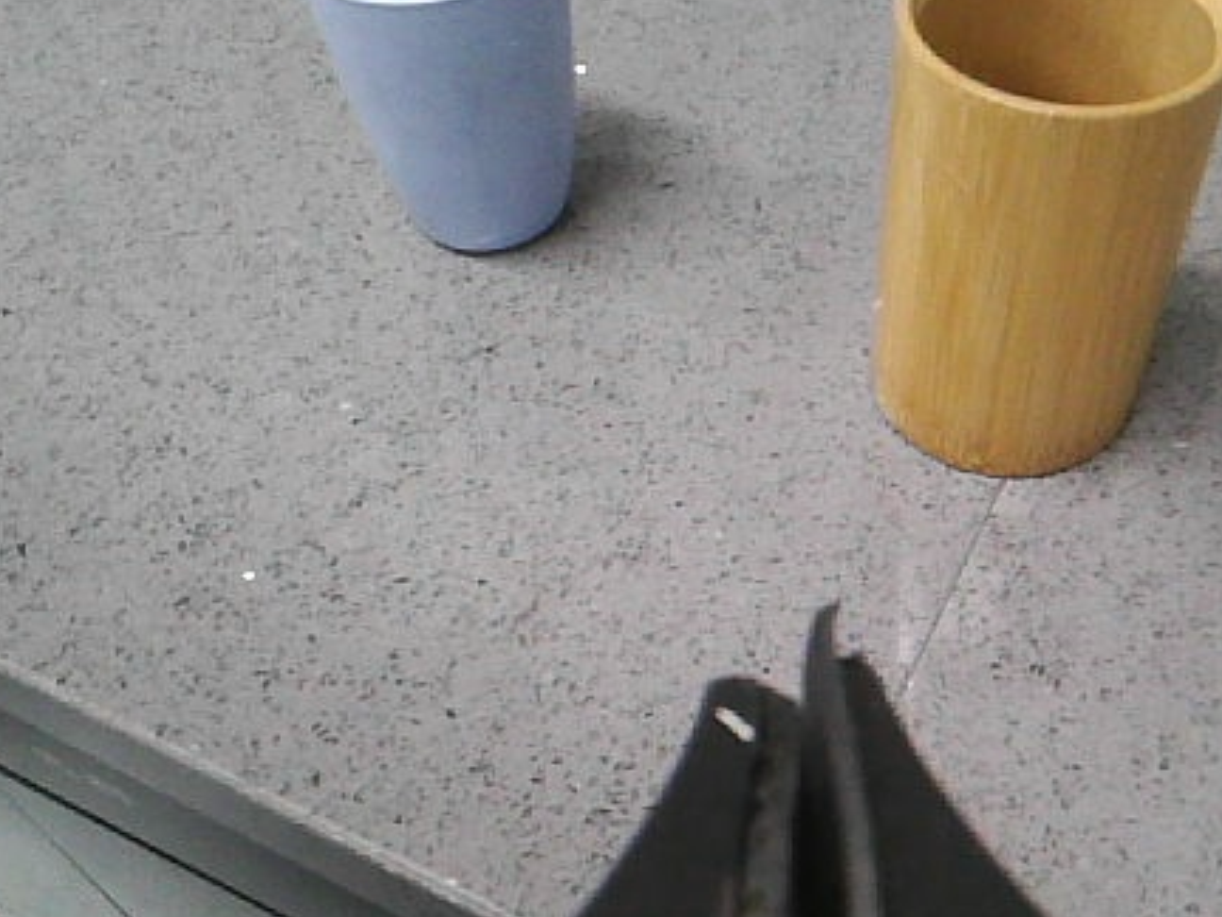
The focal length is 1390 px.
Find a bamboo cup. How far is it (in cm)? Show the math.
Pixel: (1070, 49)
Edges: (889, 189), (1189, 207)
Span in the image = sqrt((1189 - 889)**2 + (207 - 189)**2) = 301 px
Actual span ~ 7.3 cm
Depth = focal length * actual span / span in the image = 1390 * 7.3 / 301 = 33.7 cm
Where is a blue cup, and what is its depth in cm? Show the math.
Pixel: (459, 89)
Edges: (349, 96), (567, 9)
Span in the image = sqrt((567 - 349)**2 + (96 - 9)**2) = 235 px
Actual span ~ 7.0 cm
Depth = focal length * actual span / span in the image = 1390 * 7.0 / 235 = 41.4 cm
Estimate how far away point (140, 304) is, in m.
0.459
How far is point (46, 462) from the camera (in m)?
0.414
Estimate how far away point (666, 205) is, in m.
0.487
